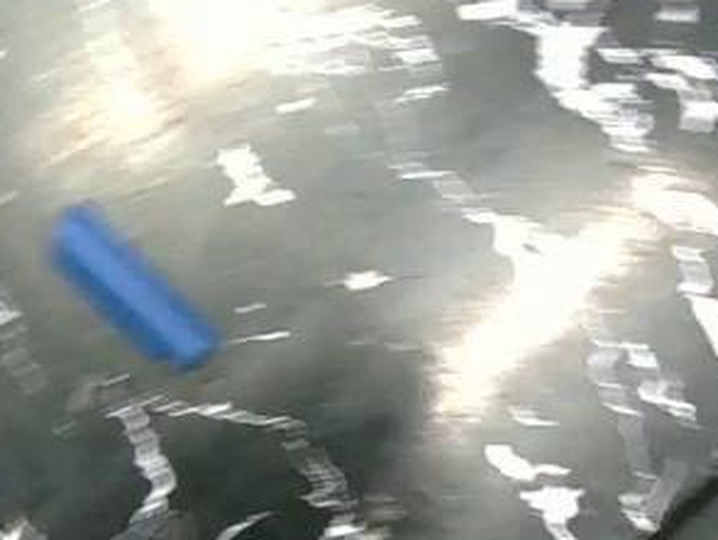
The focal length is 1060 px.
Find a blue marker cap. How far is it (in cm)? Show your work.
Location: (101, 267)
Edges: (59, 222), (198, 362)
Size in the image = sqrt((198 - 59)**2 + (362 - 222)**2) = 197 px
Actual size ~ 4.2 cm
Depth = focal length * actual size / size in the image = 1060 * 4.2 / 197 = 22.6 cm
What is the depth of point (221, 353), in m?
0.25
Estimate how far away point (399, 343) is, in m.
0.26
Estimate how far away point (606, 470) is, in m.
0.27
